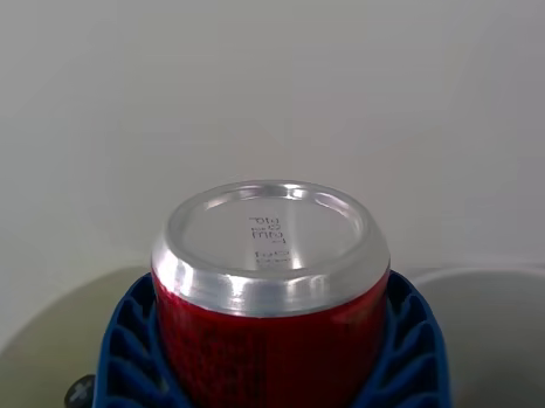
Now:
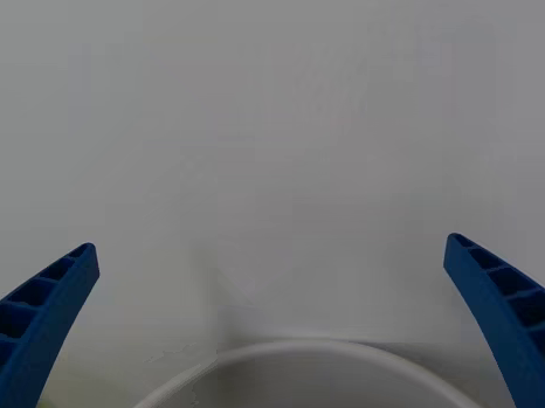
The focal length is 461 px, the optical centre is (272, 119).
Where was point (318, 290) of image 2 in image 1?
[498, 225]
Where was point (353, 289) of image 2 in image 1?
[525, 223]
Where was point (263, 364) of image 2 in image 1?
[456, 280]
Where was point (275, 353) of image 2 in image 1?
[465, 272]
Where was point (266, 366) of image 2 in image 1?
[458, 282]
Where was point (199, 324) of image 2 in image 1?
[402, 256]
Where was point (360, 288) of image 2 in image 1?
[530, 222]
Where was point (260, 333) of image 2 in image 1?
[450, 261]
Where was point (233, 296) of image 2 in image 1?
[431, 232]
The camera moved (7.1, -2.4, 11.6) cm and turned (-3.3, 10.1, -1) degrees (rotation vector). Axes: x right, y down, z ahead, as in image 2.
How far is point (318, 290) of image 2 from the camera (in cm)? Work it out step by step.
Same point in image 1: (498, 225)
Lens distortion: small
With the camera's turn undone = (498, 225) rotated by (3.3, -10.1, 1) degrees = (401, 194)
Parallax in y = 194 − 290 = -96 px
Pixels from centre = 194 − 119 = 75 px
Depth = (focal length × move down − pixels from centre × move ahead) / parallax = (461 × (-2.4) − 75 × 11.6) / (-96) = (-1106.4 − 870) / (-96) = -1976.4 / (-96) = 20.6 cm
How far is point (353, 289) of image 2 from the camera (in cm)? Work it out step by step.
Same point in image 1: (525, 223)
Lens distortion: small
With the camera's turn undone = (525, 223) rotated by (3.3, -10.1, 1) degrees = (424, 192)
Parallax in y = 192 − 289 = -97 px
Pixels from centre = 192 − 119 = 73 px
Depth = (focal length × move down − pixels from centre × move ahead) / parallax = (461 × (-2.4) − 73 × 11.6) / (-97) = (-1106.4 − 846.8) / (-97) = -1953.2 / (-97) = 20.1 cm
